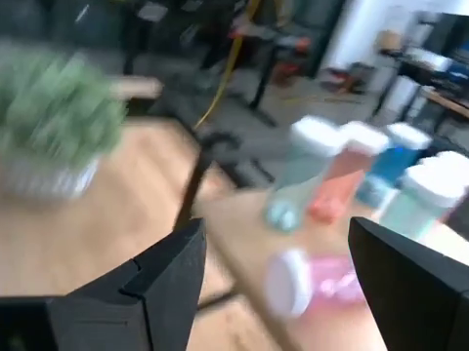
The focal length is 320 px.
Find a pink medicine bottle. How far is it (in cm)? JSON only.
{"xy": [366, 140], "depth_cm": 18.2}
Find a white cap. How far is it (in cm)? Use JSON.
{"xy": [288, 277], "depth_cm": 14.9}
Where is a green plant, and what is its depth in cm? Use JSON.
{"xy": [41, 112], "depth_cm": 27.2}
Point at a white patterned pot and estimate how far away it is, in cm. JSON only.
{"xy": [34, 180], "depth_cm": 30.6}
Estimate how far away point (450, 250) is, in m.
0.232
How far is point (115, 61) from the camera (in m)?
3.117
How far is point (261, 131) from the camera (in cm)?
294.3
